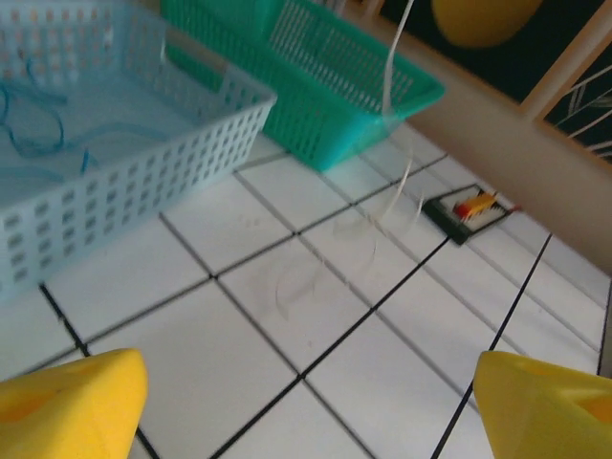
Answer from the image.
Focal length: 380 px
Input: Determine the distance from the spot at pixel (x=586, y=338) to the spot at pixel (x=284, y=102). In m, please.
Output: 0.427 m
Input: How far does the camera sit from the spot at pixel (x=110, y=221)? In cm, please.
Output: 25.9 cm
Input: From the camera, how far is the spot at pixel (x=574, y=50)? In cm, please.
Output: 54.4 cm
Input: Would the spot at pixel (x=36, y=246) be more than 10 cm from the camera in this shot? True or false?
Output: True
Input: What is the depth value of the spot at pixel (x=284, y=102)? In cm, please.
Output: 40.9 cm
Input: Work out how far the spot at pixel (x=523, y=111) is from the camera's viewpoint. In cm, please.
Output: 60.7 cm
